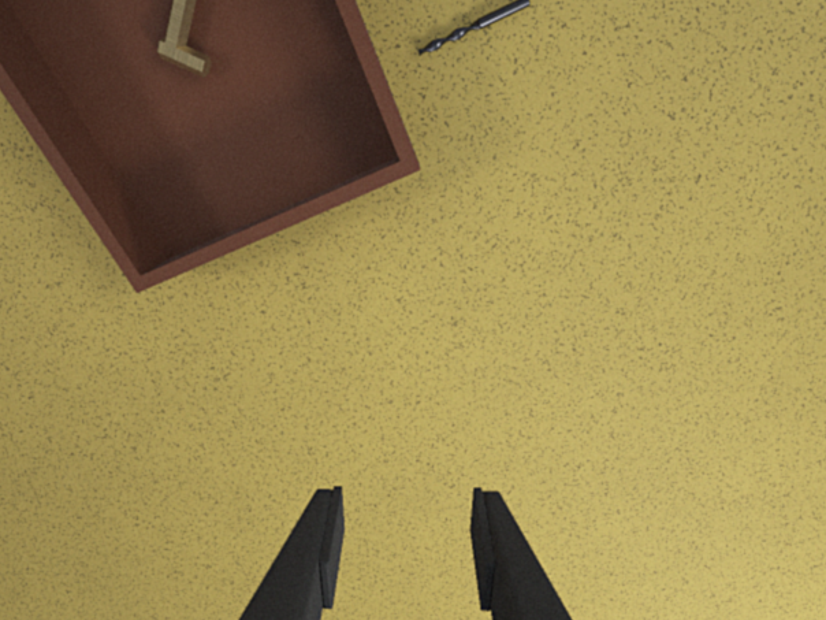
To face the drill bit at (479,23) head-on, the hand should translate 3.1 cm to the right and 12.1 cm up.
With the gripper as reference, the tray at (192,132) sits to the left.
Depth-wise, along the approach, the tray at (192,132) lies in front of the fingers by 16.8 cm.
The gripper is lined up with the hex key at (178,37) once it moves 10.3 cm to the left and 11.5 cm up.
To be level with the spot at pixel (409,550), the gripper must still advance 16.4 cm.
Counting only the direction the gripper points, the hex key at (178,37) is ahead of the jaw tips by 16.1 cm.
